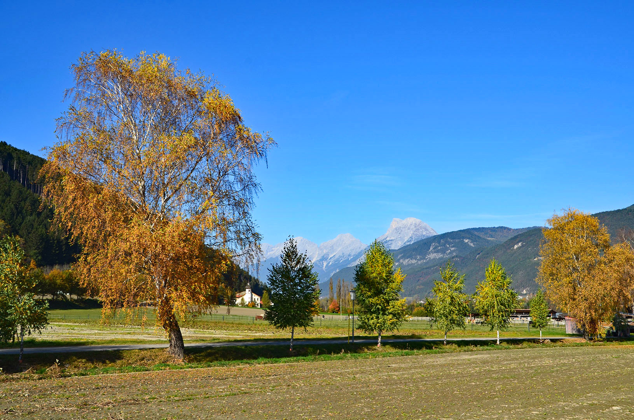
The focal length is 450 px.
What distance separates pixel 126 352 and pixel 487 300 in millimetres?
40650

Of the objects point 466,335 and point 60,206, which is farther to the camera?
point 466,335

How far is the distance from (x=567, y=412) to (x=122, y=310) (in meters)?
24.1

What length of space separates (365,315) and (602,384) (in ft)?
72.2

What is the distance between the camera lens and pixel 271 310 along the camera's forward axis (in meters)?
39.2

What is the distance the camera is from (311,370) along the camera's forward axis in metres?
28.5

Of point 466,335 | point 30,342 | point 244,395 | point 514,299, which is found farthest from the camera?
point 466,335

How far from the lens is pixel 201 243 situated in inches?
1094

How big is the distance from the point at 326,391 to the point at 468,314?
35.2 metres

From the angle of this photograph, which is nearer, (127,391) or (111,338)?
(127,391)

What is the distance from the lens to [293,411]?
16.9 m

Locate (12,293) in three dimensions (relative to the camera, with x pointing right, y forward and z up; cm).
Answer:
(-1738, 2588, -473)

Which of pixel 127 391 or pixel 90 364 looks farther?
pixel 90 364

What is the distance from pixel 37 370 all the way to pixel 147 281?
25.5ft

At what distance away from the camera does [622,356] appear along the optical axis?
40.5m

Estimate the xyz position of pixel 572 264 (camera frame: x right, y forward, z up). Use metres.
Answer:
(30.86, 54.75, -6.54)

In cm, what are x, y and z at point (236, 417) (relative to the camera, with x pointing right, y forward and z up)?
(-282, 1585, -724)

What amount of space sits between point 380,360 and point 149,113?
2493cm

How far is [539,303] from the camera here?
67.9 meters

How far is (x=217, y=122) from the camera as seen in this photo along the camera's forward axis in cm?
3138

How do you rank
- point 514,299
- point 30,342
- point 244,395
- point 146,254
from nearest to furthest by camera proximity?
point 244,395
point 146,254
point 30,342
point 514,299

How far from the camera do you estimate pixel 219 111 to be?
31.4 m

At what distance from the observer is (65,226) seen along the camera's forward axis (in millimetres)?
27422
